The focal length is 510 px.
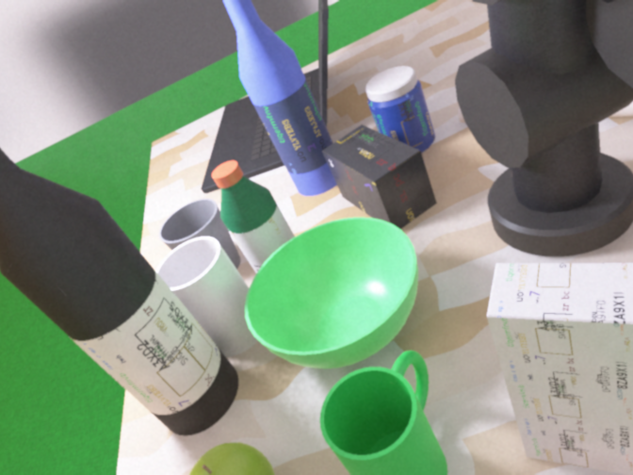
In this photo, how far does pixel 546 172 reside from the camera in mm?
459

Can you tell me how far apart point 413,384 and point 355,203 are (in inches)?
11.00

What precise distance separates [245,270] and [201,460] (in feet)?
0.98

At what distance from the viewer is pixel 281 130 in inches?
26.36

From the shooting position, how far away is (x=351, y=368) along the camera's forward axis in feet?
1.60

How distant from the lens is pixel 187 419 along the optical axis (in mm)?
485

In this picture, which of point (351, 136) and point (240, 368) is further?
point (351, 136)

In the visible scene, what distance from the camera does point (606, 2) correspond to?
1.128 ft

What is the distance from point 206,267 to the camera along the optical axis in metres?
0.57

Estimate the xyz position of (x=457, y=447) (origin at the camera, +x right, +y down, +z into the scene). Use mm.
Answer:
(108, 161, 395)

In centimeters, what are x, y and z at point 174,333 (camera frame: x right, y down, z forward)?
(-12.4, 8.3, 44.7)

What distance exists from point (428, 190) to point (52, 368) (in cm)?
208.4

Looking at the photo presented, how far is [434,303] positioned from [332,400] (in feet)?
0.60

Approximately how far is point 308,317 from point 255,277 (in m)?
0.07

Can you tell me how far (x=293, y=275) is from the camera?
0.56m

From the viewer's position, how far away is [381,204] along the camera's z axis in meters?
0.58

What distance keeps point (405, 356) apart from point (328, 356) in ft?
0.24

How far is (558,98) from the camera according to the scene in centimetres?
39.6

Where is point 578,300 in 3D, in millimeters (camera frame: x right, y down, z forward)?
(133, 32, 262)
